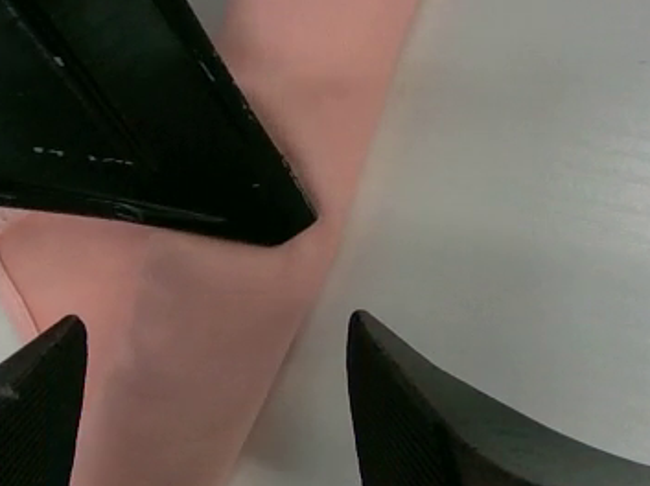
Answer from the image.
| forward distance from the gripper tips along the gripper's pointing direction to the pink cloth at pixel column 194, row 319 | 1.3 centimeters |
